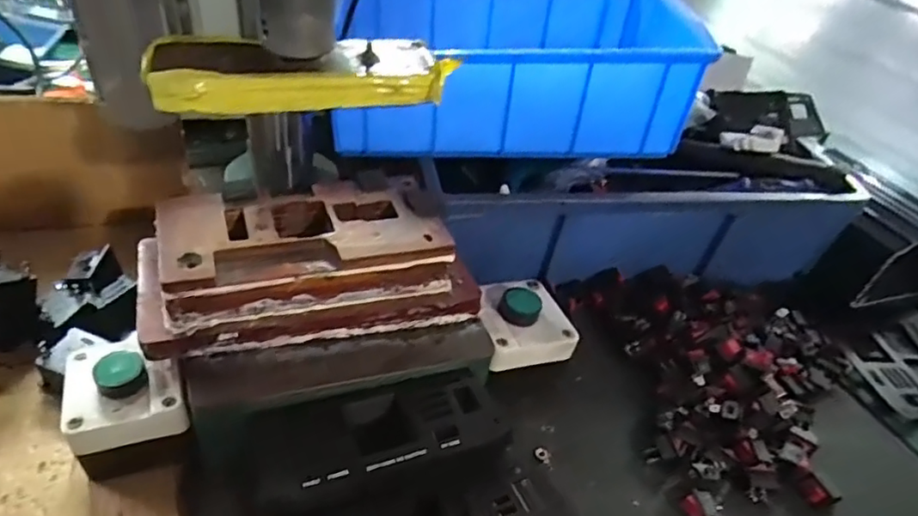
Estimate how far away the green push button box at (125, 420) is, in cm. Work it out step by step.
Edges: (130, 335), (130, 472)
True size ≈ 8.6 cm
Size in the image = 472 - 335 = 137 px
Focal length ≈ 590 px
Depth = focal length · true size / size in the image = 590 · 8.6 / 137 = 37.0 cm
